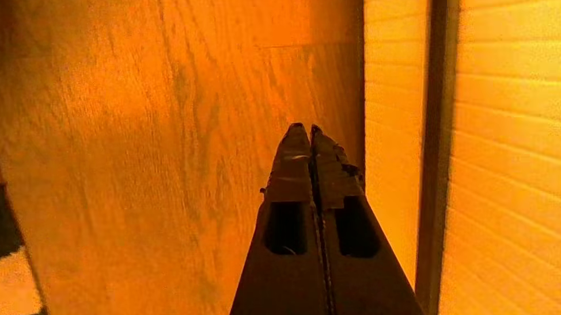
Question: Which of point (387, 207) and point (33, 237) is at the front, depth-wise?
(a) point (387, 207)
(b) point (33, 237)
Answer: a

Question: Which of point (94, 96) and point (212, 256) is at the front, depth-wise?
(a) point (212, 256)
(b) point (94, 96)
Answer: b

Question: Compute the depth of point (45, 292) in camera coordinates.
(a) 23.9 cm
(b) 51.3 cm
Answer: b

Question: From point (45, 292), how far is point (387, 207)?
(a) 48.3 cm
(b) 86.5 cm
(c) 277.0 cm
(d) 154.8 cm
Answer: a

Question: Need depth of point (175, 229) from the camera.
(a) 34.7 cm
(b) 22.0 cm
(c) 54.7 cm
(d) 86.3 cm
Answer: c

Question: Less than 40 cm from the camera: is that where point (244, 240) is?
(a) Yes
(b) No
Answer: b

